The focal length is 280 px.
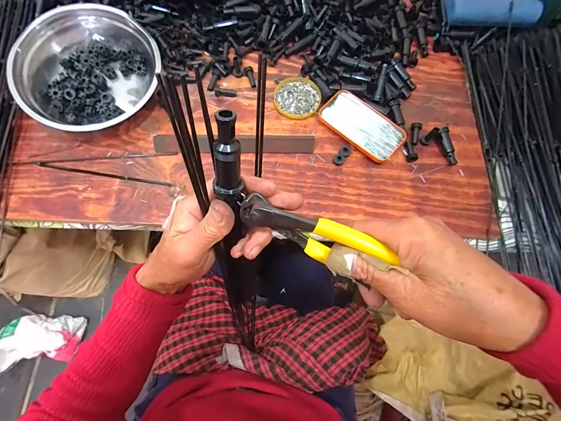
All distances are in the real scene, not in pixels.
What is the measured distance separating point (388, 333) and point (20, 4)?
39.85 inches

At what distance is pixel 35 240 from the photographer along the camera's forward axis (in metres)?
0.796

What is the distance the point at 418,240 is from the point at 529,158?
0.465 metres

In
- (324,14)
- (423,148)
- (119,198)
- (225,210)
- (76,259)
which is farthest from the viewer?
(76,259)

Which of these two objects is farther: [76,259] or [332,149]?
[76,259]

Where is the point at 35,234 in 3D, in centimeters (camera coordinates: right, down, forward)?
(-69.2, 6.8, 78.7)

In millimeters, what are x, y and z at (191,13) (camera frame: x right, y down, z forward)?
(-177, -392, 555)

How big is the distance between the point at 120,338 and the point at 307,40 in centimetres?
57.4

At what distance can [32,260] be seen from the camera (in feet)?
2.740

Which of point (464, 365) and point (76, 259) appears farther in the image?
point (76, 259)

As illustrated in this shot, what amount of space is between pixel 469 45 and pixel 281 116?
41.3 centimetres

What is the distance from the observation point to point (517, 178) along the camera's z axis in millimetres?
483

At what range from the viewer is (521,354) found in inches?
5.97

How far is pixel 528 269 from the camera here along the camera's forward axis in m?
0.450

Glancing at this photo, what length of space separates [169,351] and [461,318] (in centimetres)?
50.6

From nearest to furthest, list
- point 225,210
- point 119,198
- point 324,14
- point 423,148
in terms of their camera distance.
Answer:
point 225,210 < point 119,198 < point 423,148 < point 324,14

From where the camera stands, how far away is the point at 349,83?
512 millimetres

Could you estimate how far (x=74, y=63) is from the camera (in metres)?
0.494

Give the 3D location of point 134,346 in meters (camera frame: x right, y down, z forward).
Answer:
(-0.151, 0.140, 0.288)

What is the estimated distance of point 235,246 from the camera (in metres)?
0.264

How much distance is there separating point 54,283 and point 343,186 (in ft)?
3.410

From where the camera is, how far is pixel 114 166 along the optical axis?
1.530 ft

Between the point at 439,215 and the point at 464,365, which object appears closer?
the point at 439,215
